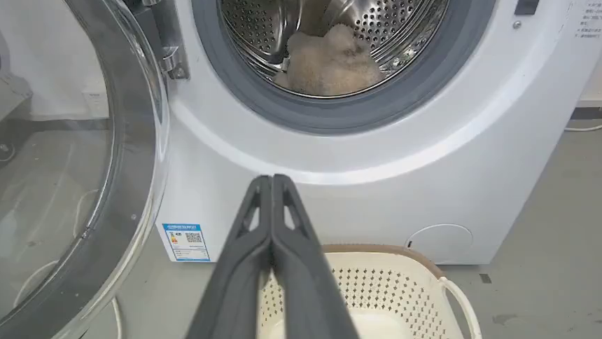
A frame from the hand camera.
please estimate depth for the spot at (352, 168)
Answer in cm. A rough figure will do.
Looks like 53 centimetres.
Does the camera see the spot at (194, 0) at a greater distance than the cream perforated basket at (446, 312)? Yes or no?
No
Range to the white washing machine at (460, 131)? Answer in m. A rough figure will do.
Roughly 0.48 metres.
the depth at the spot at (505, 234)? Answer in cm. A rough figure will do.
Estimated at 60 centimetres.
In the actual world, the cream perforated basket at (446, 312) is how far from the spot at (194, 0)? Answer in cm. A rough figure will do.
Around 51 centimetres, point to point.
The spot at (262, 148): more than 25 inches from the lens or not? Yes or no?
No
